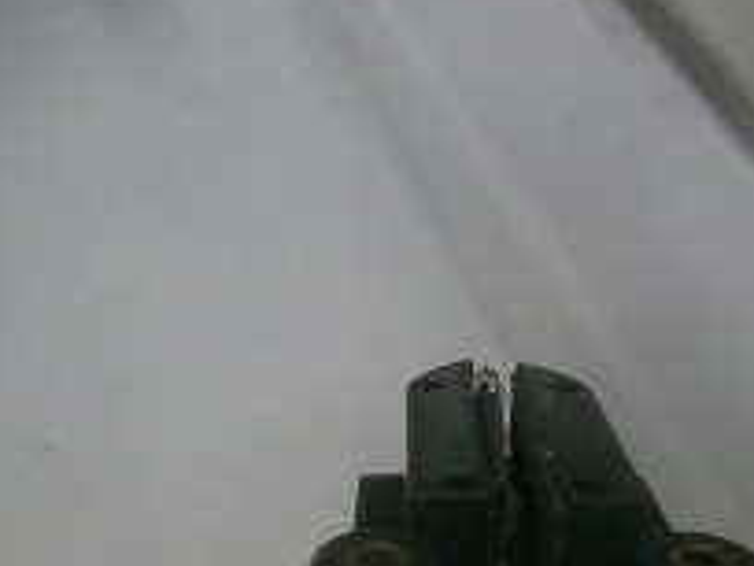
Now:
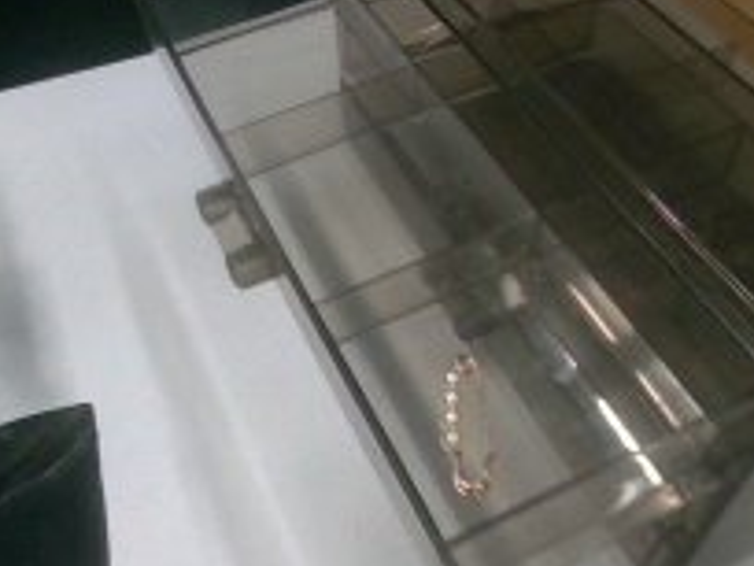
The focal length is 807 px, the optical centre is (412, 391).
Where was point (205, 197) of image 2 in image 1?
out of view
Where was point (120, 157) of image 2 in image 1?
out of view
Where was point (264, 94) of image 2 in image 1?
out of view
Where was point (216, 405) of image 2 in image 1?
out of view
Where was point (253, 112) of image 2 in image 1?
out of view
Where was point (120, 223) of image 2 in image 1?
out of view
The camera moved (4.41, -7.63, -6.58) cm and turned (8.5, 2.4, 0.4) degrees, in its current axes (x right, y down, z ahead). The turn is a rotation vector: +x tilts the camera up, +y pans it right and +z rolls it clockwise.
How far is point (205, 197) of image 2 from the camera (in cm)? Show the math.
Same point in image 1: out of view, so can't triangulate
Estimated depth ≈ 21.4 cm
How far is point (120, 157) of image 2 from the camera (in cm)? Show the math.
Same point in image 1: out of view, so can't triangulate
Estimated depth ≈ 35.3 cm
